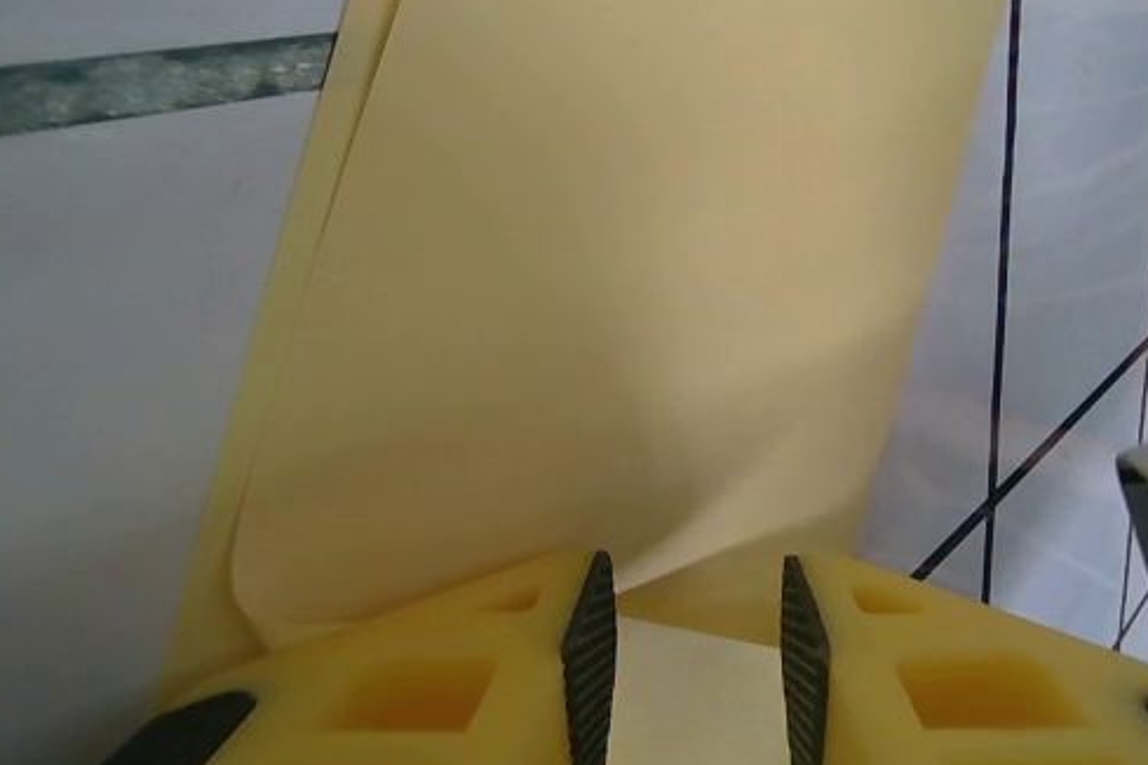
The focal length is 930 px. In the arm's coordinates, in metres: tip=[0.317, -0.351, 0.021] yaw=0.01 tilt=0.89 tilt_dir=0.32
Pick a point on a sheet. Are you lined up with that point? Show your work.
Sheet: pixel (642, 158)
Going straight down, the gripper lands at: (612, 553)
Gap right in the picture ≈ 0.004 m
Gap up in the picture ≈ 0.043 m
Picture right, in the arm's axes = (cos(yaw), sin(yaw)) = (cos(0.01), sin(0.01)) = (1.000, 0.010)
Picture up, in the arm's axes = (-sin(yaw), cos(yaw)) = (-0.010, 1.000)
Move = gap right × picture right + gap up × picture up = 0.004 × (1.000, 0.010) + 0.043 × (-0.010, 1.000) = (0.004, 0.043) m
New position = tip + move = (0.317, -0.351) + (0.004, 0.043) = (0.321, -0.308) m
Distance to move = √(0.004² + 0.043²) = 0.043 m
Lined up (within 0.02 m)? 0.043 ≥ 0.02, so no
